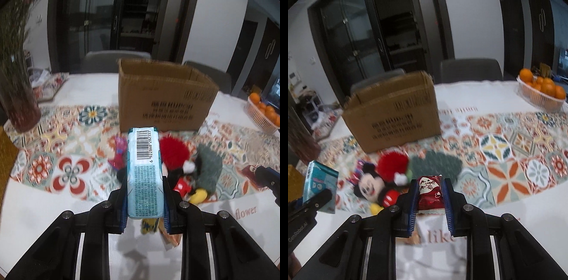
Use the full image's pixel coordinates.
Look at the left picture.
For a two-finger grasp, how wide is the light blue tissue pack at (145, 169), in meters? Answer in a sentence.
From the image, the width of the light blue tissue pack at (145, 169) is estimated at 0.025 m.
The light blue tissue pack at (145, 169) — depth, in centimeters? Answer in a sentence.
The z-distance from the camera to the light blue tissue pack at (145, 169) is 9.4 cm.
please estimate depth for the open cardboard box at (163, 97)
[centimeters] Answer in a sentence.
In camera coordinates, the open cardboard box at (163, 97) has a depth of 26.7 cm.
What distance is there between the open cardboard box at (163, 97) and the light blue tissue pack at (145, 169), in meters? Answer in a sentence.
In the real scene, the open cardboard box at (163, 97) and the light blue tissue pack at (145, 169) are separated by 0.216 m, point to point.
